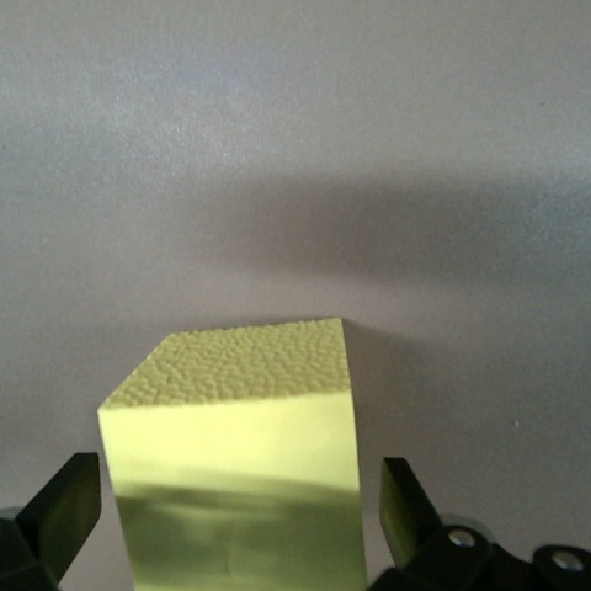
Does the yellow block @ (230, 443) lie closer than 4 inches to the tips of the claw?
Yes

